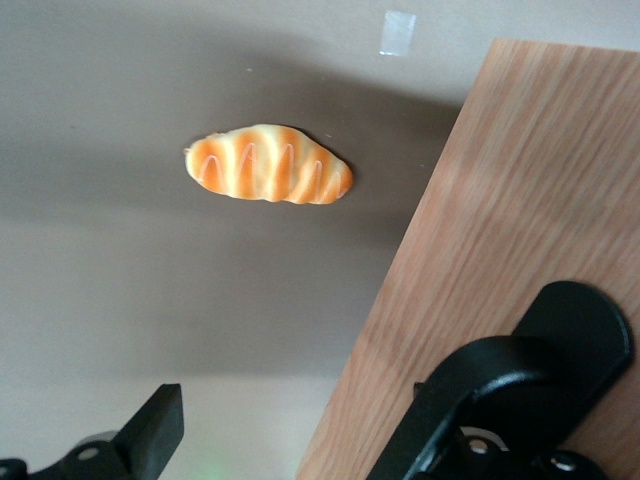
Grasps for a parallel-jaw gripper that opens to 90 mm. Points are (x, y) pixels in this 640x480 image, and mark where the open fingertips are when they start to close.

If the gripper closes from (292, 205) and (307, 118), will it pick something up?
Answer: Yes

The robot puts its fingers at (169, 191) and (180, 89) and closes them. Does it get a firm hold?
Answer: No

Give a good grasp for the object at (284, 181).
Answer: [[266, 203], [283, 110]]

